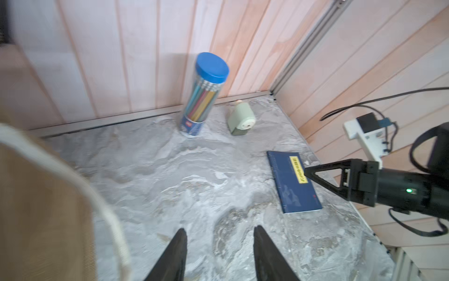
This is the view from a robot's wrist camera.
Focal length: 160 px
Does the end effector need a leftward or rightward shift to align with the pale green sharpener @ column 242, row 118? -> right
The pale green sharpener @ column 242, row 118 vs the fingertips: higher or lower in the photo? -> higher
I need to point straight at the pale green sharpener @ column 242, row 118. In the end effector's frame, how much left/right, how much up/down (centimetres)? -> right by 6.2 cm, down by 5.4 cm
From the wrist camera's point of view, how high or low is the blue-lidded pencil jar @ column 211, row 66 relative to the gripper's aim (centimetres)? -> up by 7.5 cm
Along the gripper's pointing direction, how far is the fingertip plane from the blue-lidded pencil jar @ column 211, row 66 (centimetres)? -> roughly 25.4 cm
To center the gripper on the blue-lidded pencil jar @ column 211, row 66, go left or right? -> left
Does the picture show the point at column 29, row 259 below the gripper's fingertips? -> yes
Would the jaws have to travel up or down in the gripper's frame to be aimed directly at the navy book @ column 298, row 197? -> down
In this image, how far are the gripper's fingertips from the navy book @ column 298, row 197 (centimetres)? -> roughly 44.9 cm
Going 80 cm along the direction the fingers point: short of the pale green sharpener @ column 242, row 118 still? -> no
